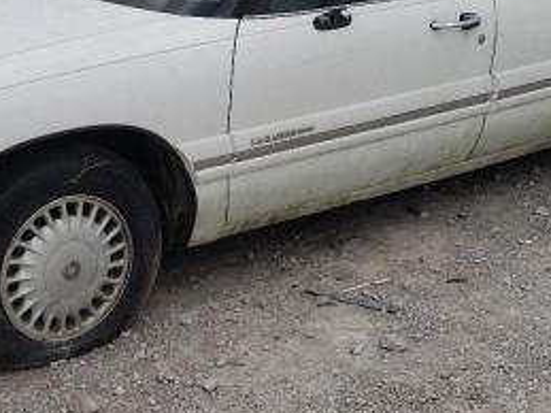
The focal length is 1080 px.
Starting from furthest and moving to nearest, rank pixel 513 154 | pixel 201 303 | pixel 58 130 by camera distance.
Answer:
pixel 513 154 > pixel 201 303 > pixel 58 130

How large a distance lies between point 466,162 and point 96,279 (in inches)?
66.1

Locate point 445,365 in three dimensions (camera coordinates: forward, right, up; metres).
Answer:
(3.39, 0.51, -0.47)

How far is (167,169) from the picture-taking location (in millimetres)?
3358

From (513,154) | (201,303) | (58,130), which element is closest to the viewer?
(58,130)

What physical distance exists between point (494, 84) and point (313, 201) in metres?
0.89

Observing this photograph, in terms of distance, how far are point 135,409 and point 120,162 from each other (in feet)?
2.35

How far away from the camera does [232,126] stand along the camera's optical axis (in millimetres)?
3372

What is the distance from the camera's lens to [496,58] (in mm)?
4112

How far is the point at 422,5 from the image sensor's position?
3.85m

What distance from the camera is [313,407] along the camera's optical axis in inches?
122

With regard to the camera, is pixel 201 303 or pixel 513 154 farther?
pixel 513 154

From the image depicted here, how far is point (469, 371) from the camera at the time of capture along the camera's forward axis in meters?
3.36

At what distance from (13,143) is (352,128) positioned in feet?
4.13

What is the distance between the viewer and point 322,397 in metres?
3.17

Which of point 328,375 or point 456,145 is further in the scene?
point 456,145

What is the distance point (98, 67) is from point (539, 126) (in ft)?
6.80

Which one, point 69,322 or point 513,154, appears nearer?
point 69,322

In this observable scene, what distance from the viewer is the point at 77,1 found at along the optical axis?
11.5ft

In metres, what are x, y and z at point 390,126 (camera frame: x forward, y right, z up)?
(3.81, 0.39, 0.28)

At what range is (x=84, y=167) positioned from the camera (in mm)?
3094

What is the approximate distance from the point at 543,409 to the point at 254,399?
80cm

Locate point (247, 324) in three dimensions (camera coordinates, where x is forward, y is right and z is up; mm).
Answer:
(3569, -94, -383)
